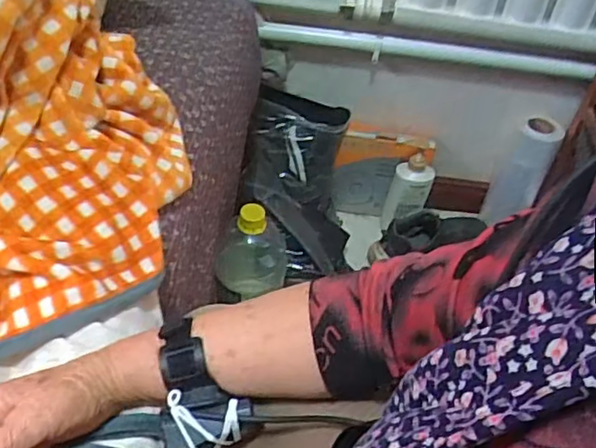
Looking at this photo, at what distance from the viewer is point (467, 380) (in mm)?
256

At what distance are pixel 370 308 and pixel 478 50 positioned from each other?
2.571ft

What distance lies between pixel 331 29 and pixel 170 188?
585 mm

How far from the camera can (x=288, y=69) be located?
46.16 inches

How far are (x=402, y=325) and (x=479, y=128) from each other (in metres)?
0.896

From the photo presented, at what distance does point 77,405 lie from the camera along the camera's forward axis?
43.8cm

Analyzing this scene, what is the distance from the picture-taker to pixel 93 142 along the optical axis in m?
0.571

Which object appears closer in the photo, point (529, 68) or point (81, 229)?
point (81, 229)

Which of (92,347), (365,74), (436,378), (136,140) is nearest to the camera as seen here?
(436,378)

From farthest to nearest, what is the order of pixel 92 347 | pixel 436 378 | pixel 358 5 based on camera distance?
1. pixel 358 5
2. pixel 92 347
3. pixel 436 378

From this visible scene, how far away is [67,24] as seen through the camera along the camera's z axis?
1.786 feet

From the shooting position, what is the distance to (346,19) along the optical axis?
3.510ft

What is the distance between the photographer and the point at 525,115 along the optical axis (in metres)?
1.191

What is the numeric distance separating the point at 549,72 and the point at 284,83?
491 millimetres

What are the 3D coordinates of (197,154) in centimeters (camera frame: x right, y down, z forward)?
(-12.5, -8.6, 74.8)

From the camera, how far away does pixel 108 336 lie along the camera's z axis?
0.498 meters

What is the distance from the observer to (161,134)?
0.658 meters

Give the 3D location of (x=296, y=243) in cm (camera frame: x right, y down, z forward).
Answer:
(-0.3, 3.9, 119.3)

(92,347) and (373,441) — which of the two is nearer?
(373,441)

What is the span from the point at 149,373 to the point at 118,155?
217 millimetres

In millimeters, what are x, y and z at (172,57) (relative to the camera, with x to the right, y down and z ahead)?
(-169, -224, 814)

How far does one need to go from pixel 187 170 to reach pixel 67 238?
0.195 metres

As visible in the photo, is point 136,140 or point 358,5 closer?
point 136,140
